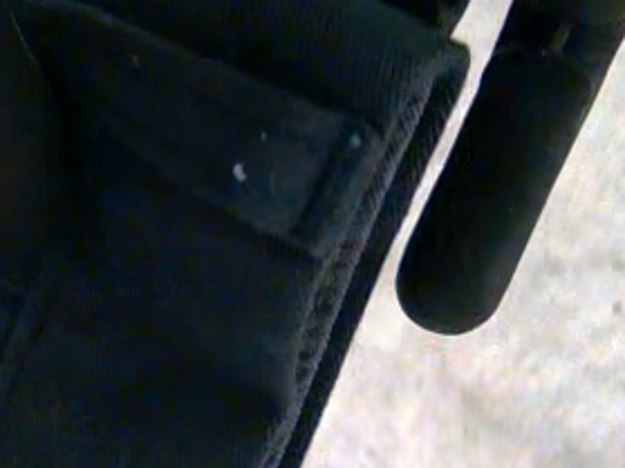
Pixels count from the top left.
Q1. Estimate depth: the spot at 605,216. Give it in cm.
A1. 60.1cm.

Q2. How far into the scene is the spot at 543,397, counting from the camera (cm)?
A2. 61.8cm.

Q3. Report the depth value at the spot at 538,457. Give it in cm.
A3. 62.2cm.

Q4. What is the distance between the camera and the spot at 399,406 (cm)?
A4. 64.1cm.

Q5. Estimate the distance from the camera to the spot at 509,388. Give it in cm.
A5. 62.2cm.

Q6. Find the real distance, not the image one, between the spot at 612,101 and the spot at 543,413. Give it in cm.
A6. 20.8cm.

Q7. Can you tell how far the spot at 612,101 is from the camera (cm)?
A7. 59.6cm.

